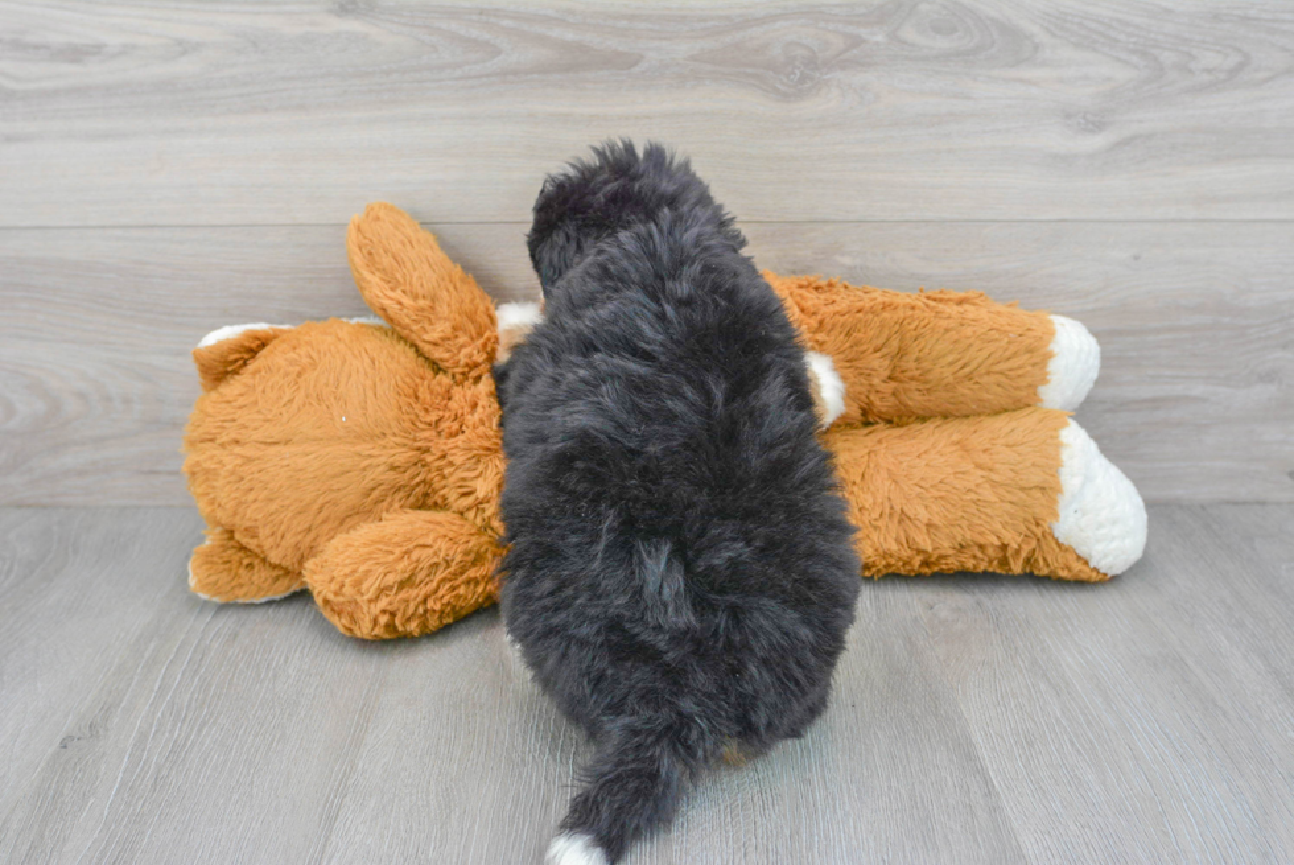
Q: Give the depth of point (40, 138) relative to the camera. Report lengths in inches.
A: 28.8 in.
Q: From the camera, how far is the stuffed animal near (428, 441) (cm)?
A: 69.2 cm.
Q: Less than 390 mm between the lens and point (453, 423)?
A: No.
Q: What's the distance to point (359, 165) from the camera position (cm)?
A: 73.3 cm.
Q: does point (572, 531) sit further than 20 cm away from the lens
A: Yes.
